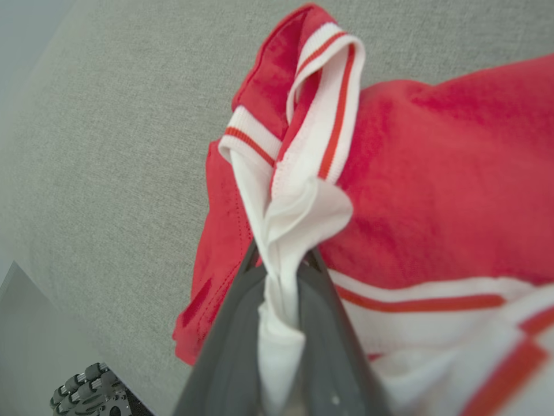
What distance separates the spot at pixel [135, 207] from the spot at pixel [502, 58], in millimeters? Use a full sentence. A string stretched from the spot at pixel [135, 207] to the spot at pixel [502, 58] would measure 226 millimeters.
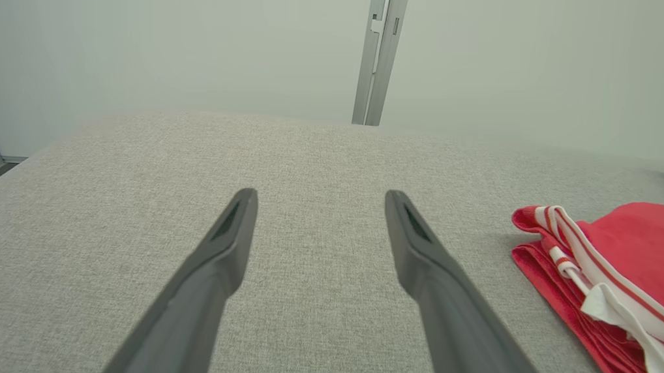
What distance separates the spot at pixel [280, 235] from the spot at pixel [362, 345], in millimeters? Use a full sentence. A string stretched from the spot at pixel [280, 235] to the spot at pixel [362, 345] would measure 107 millimeters.
